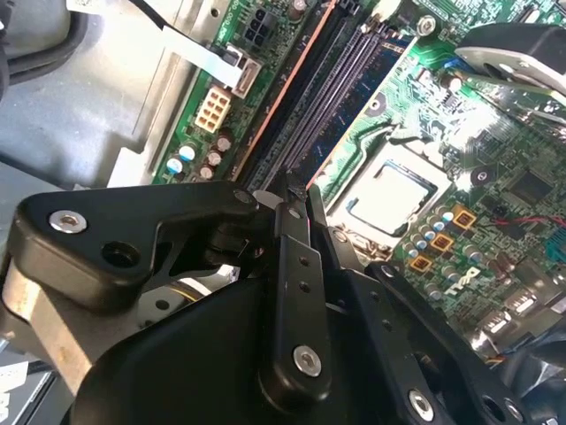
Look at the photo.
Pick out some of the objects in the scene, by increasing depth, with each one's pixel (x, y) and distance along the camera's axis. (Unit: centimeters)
white cable connector: [228, 74]; 14.5 cm
black cable: [78, 28]; 16.3 cm
black cable: [27, 75]; 17.1 cm
red wire: [557, 220]; 20.8 cm
green motherboard: [485, 251]; 21.8 cm

